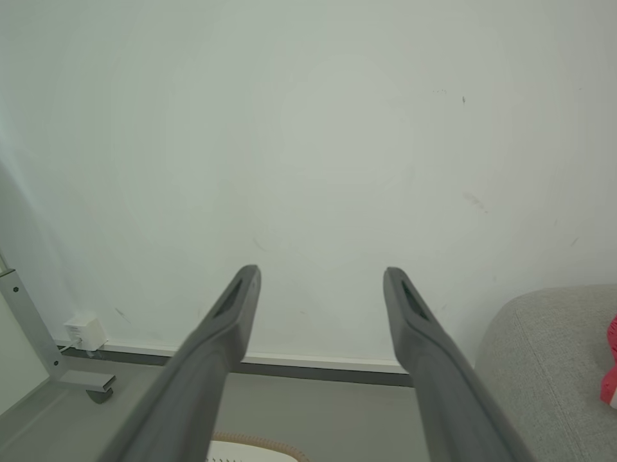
Depth-wise, the spot at <18, 178> or the seat at <545, 359>: which comes first? Answer in JSON. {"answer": "seat at <545, 359>"}
Depth-wise, the spot at <131, 214> or the spot at <471, 328>: which comes first? Answer in JSON. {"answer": "spot at <471, 328>"}
Depth-wise, the spot at <189, 98> or the spot at <80, 213>: which comes first? Answer in JSON. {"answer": "spot at <189, 98>"}
I want to know how far the spot at <11, 307> is from the camera. I need it in millimeters. Answer in JSON. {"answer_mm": 739}
Quick one: depth of the spot at <301, 392> in millimeters? Answer in JSON. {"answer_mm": 734}
How distant is the spot at <11, 307> from the seat at <545, 359> in millimeters? Answer in JSON. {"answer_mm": 1047}
